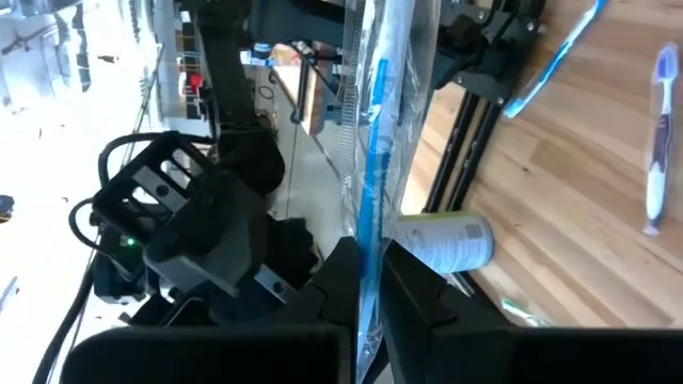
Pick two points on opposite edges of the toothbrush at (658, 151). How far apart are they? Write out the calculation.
Physical span ≈ 20.0 cm
Endpoints: (652, 234), (668, 44)
Apparent span = √((668 - 652)² + (234 - 44)²) = 191 px
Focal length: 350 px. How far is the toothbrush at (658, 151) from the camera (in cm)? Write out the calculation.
Distance from the camera = focal length × physical span / apparent span = 350 × 20.0 / 191 = 36.6 cm
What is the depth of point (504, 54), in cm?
51.0
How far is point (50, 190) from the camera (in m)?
3.444
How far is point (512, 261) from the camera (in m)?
0.558
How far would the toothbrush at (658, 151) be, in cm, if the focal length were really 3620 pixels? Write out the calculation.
Distance from the camera = focal length × physical span / apparent span = 3620 × 20.0 / 191 = 379.1 cm
